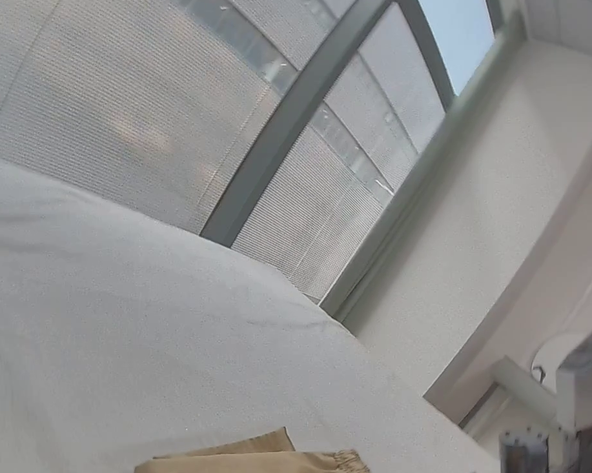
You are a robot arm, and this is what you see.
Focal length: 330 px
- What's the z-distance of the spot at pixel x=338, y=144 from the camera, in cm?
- 177.0 cm
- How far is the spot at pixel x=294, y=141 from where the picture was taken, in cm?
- 152.0 cm
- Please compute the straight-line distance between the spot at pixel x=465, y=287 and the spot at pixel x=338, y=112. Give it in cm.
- 121.8 cm
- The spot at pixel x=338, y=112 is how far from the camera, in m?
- 1.682 m
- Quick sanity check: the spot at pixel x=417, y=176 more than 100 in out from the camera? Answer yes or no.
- no
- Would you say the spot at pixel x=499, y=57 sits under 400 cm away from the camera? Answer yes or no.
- yes
